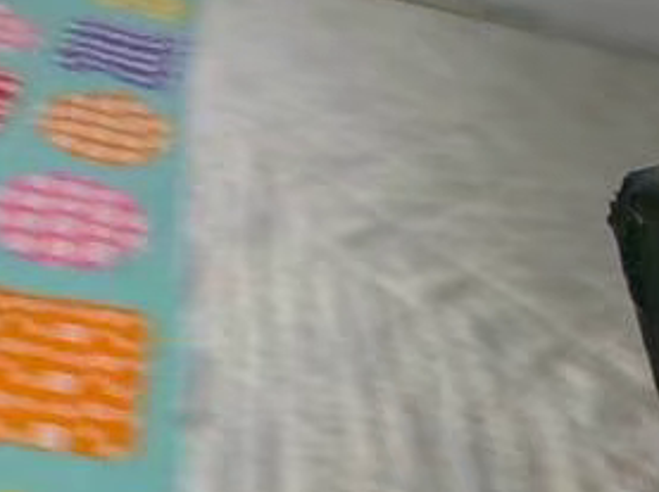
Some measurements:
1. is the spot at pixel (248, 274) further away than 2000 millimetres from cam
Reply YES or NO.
NO.
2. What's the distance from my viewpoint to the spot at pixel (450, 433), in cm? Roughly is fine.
66 centimetres, roughly.
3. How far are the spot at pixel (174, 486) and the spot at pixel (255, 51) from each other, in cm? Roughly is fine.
63 centimetres or so.
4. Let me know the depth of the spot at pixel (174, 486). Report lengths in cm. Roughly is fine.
I'd estimate 55 centimetres.
